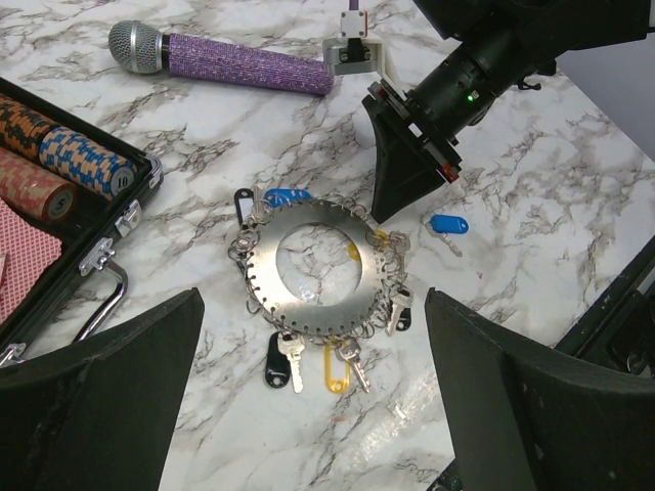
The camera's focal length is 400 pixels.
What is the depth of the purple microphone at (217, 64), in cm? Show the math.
Actual size ≈ 23.8 cm
Edge pixels: (109, 41), (331, 90)
Size in the image = √((331 − 109)² + (90 − 41)²) = 227 px
Distance from the camera = focal length × actual size / size in the image = 400 × 23.8 / 227 = 41.9 cm
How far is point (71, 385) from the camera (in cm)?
7.5
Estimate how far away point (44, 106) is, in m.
0.351
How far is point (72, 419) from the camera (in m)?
0.075
